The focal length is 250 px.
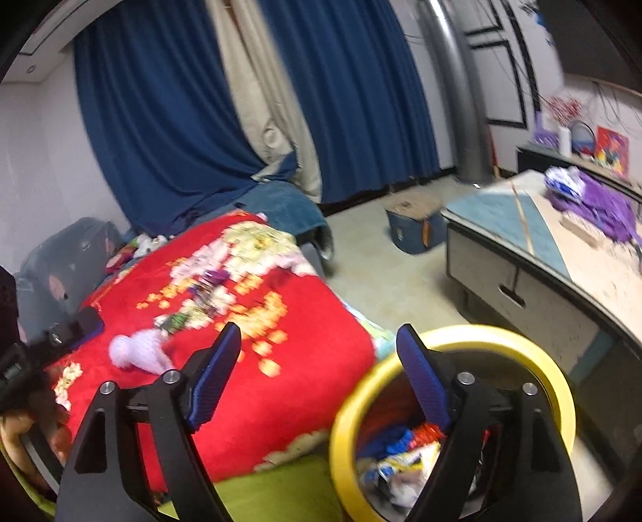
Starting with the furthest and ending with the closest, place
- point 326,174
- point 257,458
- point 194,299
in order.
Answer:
point 326,174
point 194,299
point 257,458

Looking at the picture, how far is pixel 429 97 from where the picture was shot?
165.6cm

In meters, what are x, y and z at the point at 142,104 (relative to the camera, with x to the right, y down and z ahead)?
(-1.269, -1.147, 1.137)

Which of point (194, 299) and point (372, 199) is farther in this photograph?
point (372, 199)

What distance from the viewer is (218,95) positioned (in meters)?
1.314

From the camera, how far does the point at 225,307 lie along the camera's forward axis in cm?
33.9

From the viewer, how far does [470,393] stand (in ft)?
0.204

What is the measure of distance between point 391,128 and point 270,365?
2028 millimetres

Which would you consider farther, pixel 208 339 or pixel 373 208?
pixel 373 208

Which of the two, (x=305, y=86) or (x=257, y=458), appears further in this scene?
(x=305, y=86)

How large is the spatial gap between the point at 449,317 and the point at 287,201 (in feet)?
2.788

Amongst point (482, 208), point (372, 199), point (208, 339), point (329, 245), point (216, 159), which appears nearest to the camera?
point (208, 339)

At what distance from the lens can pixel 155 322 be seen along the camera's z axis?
1.064ft

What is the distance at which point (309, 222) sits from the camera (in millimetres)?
1018

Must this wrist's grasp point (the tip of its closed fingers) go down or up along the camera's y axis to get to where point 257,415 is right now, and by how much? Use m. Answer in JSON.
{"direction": "down", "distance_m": 0.104}

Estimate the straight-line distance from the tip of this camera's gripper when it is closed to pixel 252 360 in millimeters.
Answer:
139

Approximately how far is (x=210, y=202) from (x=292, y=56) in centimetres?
122.9

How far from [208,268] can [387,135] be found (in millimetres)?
1837

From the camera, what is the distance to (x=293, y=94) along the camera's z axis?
148.8cm

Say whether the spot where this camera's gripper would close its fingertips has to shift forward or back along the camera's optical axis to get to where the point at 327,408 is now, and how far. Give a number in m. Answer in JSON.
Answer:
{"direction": "forward", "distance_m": 0.080}

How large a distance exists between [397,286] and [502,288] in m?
0.582

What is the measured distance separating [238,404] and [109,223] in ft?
6.827

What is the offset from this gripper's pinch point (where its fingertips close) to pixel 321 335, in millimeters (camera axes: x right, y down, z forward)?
(1, 36, 115)

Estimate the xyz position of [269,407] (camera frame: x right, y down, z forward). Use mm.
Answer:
(-46, 132, 197)

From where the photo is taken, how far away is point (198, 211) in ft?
4.822

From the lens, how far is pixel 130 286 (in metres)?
0.518

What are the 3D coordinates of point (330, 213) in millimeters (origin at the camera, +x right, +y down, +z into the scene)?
(94, -426, 2039)
